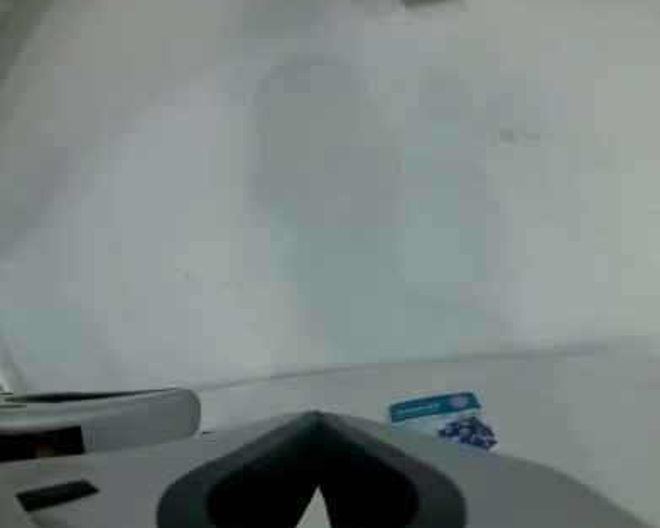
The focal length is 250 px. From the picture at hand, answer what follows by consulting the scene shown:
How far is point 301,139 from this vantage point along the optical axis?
342 mm

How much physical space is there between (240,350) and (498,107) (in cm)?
56.4

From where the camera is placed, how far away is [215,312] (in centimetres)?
43.8

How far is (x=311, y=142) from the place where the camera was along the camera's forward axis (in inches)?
13.41

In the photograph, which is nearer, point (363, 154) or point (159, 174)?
point (363, 154)

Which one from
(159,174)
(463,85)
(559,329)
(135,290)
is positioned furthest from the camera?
(135,290)

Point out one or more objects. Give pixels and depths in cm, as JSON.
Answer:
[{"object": "sachet", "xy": [444, 420], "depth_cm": 25.5}]

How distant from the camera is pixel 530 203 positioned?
0.298 m

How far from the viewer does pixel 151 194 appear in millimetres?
410

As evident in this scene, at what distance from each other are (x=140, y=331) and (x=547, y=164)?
0.824m

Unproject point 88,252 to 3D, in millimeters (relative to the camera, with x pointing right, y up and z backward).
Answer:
(-592, 39, -482)

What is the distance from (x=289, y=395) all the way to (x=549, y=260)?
0.443 m

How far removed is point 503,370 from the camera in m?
0.300

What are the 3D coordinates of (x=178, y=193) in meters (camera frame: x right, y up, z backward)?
(-0.265, 0.128, -0.400)

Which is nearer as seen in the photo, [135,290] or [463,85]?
[463,85]

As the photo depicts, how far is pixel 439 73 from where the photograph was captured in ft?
0.924

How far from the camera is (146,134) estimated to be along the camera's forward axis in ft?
1.250

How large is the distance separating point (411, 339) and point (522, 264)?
20.0 cm
